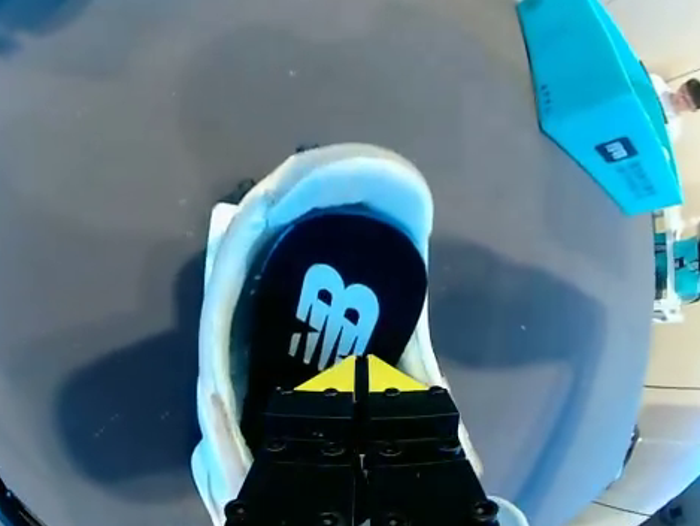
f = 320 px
[request] Could you check if the insole at x=335, y=286 is closer to the camera than 4 centimetres?
[reply] No
[request] Distance from the insole at x=335, y=286 to pixel x=436, y=192, in centimetres? Roughly is fine. Number only.
[reply] 17
[request] Which one's nearer, pixel x=293, y=90 or pixel x=436, y=192?
[reply] pixel x=293, y=90
[request] Find the depth of pixel x=435, y=214. Answer in centimetres. Roughly is fine. Number only.
[reply] 23
[request] Between pixel x=251, y=502 and pixel x=305, y=296, how much farther out is the latter, in centimetres? Roughly is fine. Number only.
[reply] 5
[request] Measure the straight-line distance from pixel x=396, y=238 to pixel x=251, y=502. Answer in centimetres. Roughly is fine. Number only.
[reply] 8
[request] What is the distance between the camera and pixel x=396, y=238, in centimetres? Roughly is fine. Number only.
[reply] 9
